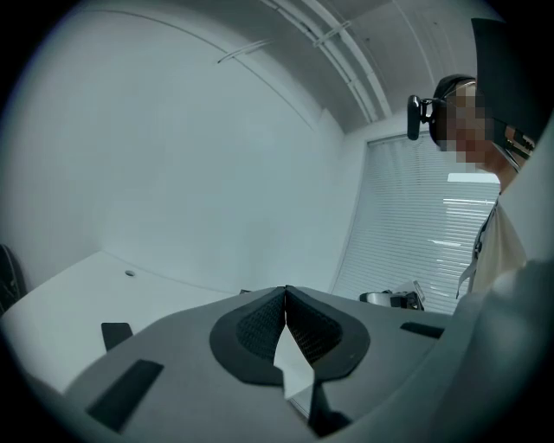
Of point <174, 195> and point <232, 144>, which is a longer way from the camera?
point <232, 144>
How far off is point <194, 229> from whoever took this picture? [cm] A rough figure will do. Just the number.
60
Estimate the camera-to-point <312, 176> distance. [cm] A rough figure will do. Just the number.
104
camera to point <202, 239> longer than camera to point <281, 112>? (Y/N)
N
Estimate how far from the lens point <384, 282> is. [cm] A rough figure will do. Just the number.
63
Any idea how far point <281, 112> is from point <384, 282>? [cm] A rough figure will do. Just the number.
137
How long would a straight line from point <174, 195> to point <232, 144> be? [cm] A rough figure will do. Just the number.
42
